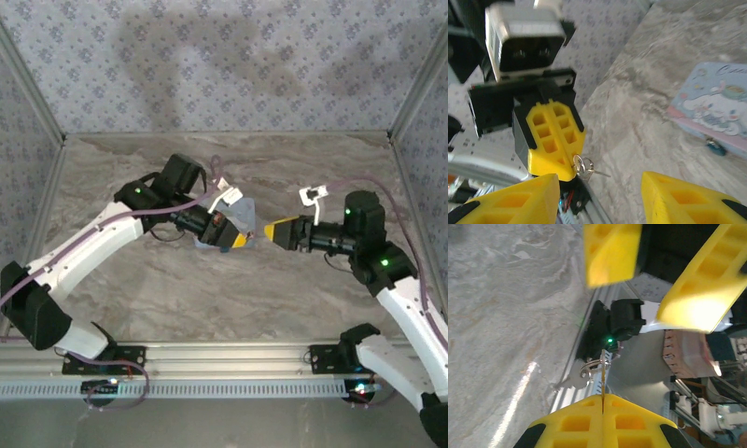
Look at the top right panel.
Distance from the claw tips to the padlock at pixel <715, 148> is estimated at 29 cm.
